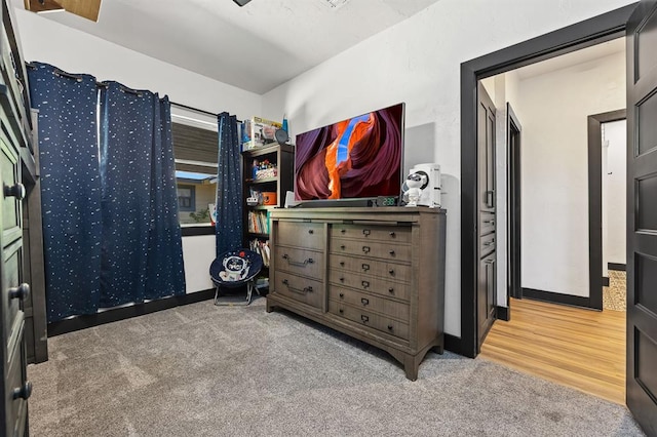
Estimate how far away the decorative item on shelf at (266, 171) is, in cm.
347.1
